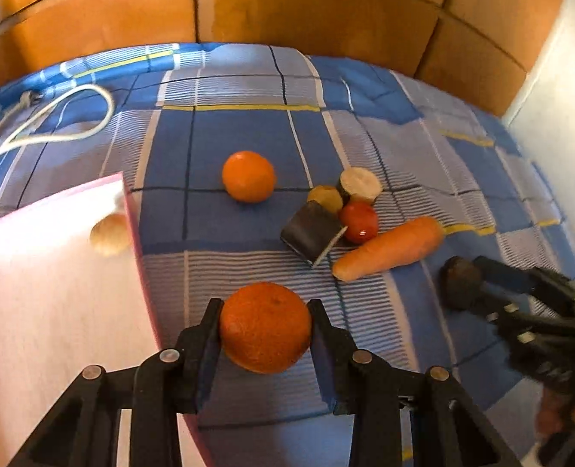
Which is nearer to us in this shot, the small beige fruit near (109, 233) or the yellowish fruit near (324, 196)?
The small beige fruit
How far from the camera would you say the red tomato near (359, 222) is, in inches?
Approx. 6.8 in
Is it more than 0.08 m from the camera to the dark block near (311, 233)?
Yes
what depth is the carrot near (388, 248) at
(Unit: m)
Approx. 0.164 m
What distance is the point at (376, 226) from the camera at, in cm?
Approx. 17.7 cm
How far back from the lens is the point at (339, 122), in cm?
Approx. 25.6 cm
